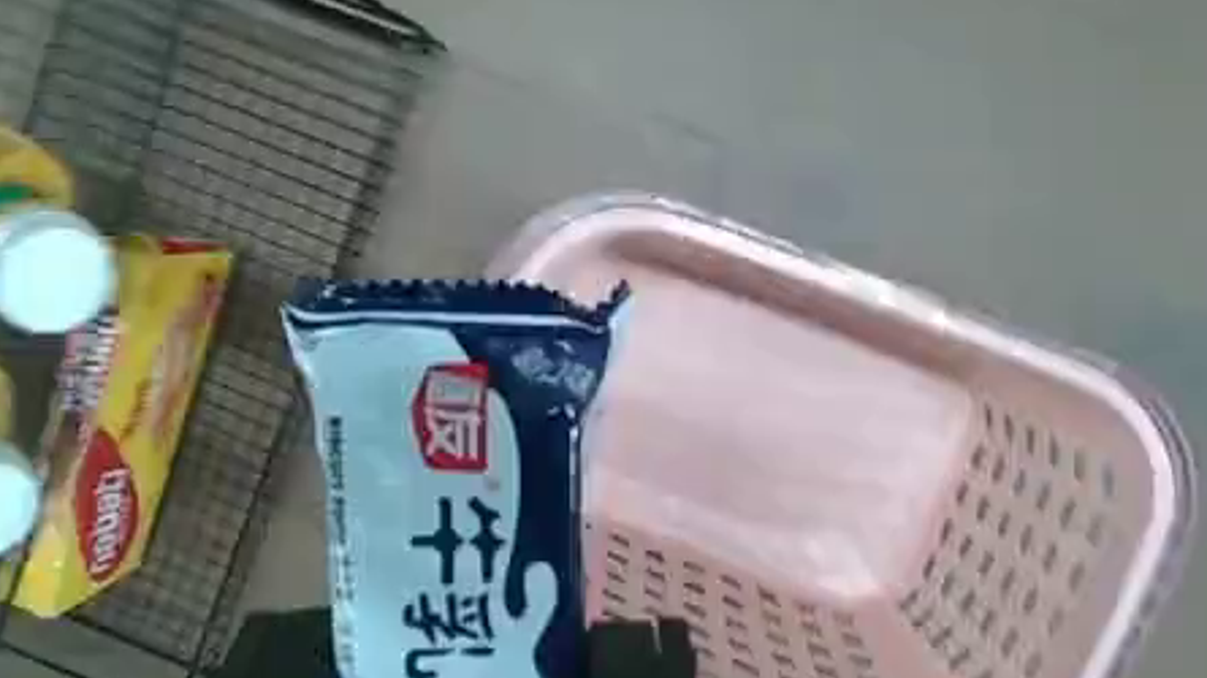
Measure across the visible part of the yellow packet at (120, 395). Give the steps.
Actual size ≈ 20.1 cm
Edge pixels: (55, 614), (168, 240)
Size in pixels = √((168 - 55)² + (614 - 240)²) = 391 px
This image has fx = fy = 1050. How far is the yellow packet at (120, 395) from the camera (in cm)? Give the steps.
Depth = focal length × actual size / size in pixels = 1050 × 20.1 / 391 = 54.0 cm
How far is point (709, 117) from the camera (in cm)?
57.5
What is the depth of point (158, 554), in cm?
62.3
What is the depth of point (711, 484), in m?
0.594
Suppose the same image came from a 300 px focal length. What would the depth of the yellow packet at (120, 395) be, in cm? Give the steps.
Depth = focal length × actual size / size in pixels = 300 × 20.1 / 391 = 15.4 cm
